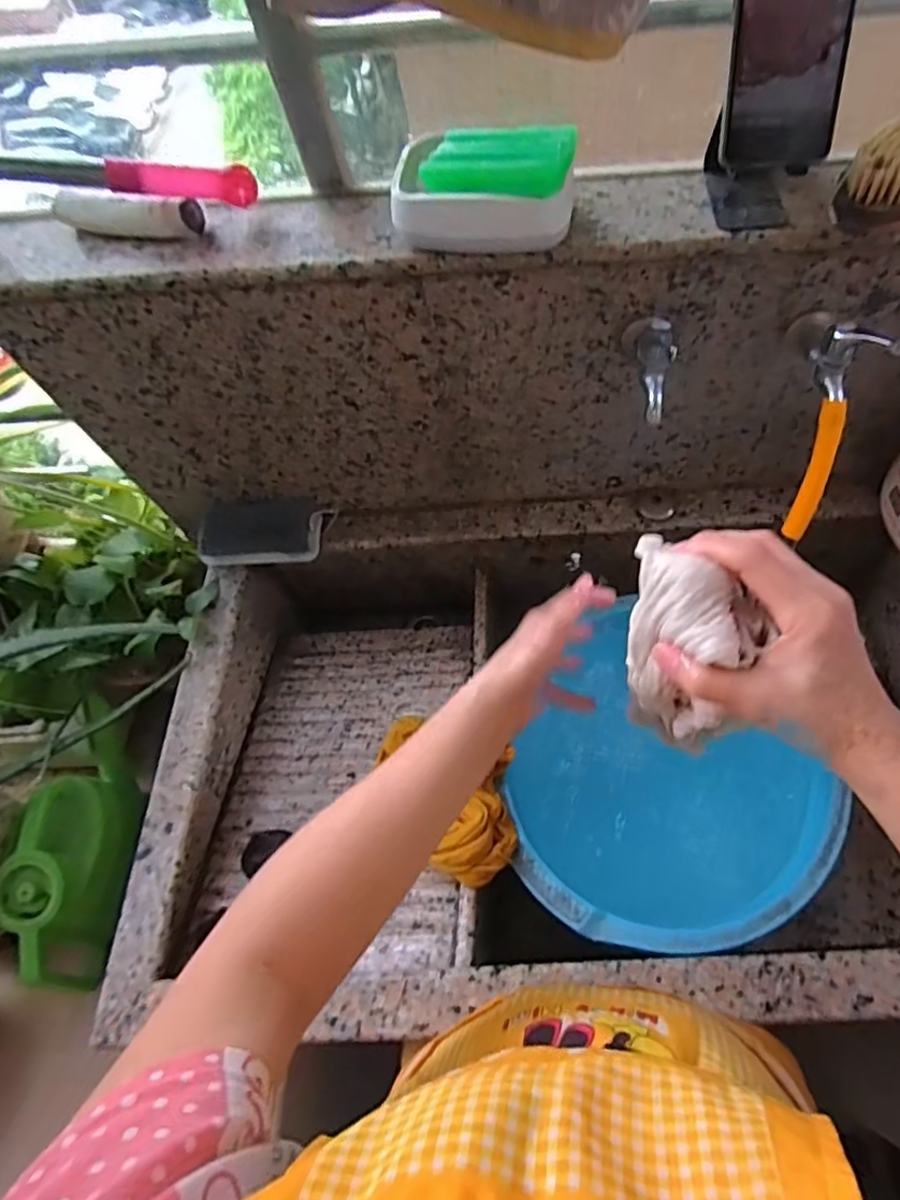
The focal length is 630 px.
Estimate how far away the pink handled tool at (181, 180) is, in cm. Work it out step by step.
Opposite edges: (104, 179), (258, 187)
Real size across the line of sight ~ 11.7 cm
Size in the image = sqrt((258 - 104)**2 + (187 - 179)**2) = 154 px
Depth = focal length * real size / size in the image = 630 * 11.7 / 154 = 47.9 cm
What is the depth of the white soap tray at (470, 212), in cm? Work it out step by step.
Opposite edges: (390, 183), (572, 214)
Real size across the line of sight ~ 14.0 cm
Size in the image = sqrt((572 - 390)**2 + (214 - 183)**2) = 185 px
Depth = focal length * real size / size in the image = 630 * 14.0 / 185 = 47.7 cm
